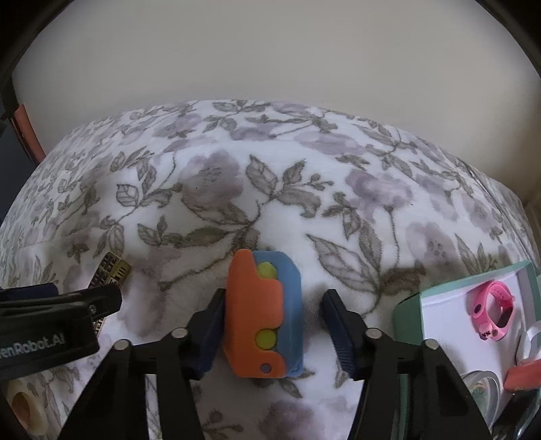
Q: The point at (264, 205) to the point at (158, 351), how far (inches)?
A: I get 4.9 in.
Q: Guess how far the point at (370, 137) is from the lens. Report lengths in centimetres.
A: About 21.7 cm from the camera.
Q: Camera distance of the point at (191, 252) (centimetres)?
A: That's 13.8 cm.
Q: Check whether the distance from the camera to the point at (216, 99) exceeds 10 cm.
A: Yes.
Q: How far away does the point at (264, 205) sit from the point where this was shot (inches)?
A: About 6.2 in from the camera.
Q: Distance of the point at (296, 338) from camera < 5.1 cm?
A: No.
